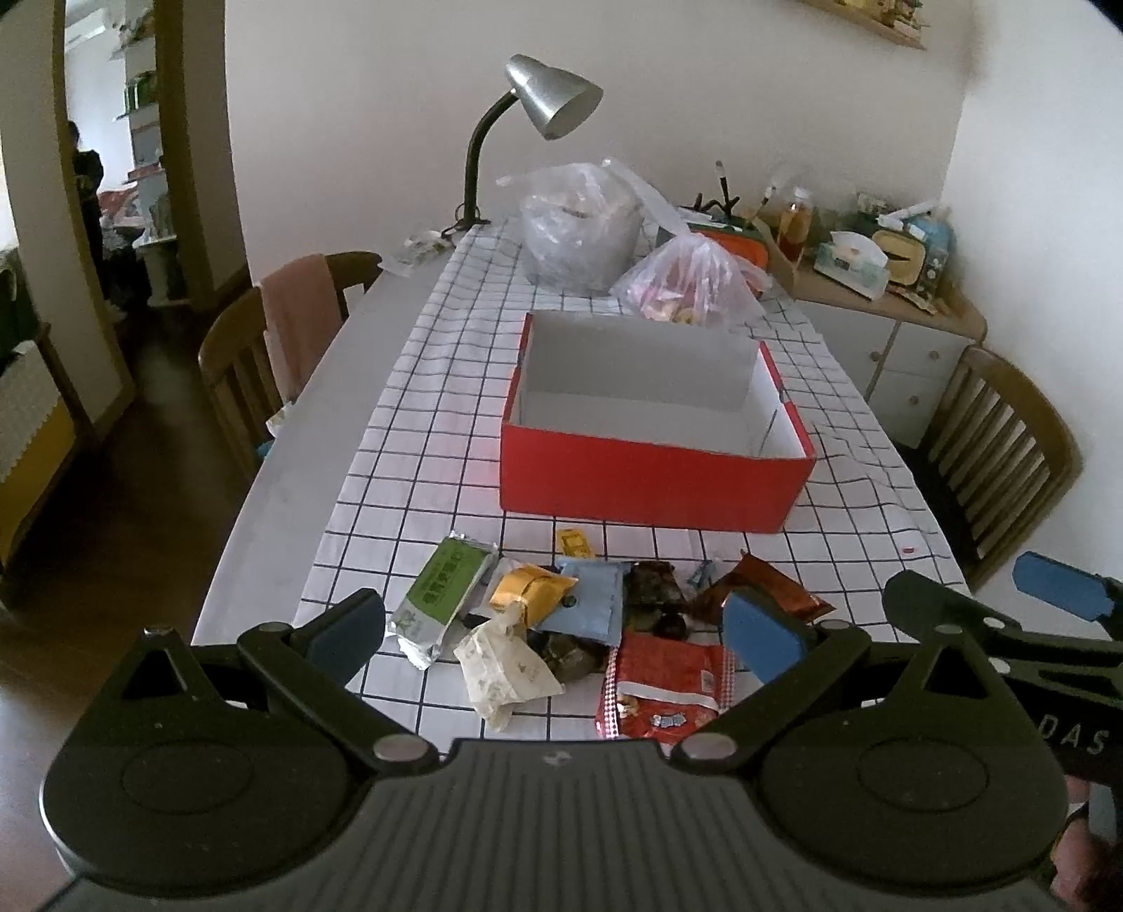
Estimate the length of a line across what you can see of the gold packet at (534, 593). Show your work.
Physical size: about 4.7 cm
Edge pixels: (505, 575), (556, 607)
Size in the image = sqrt((556 - 505)^2 + (607 - 575)^2) = 60 px
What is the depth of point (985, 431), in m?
0.940
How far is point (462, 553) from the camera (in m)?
0.431
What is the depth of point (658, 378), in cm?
61.6
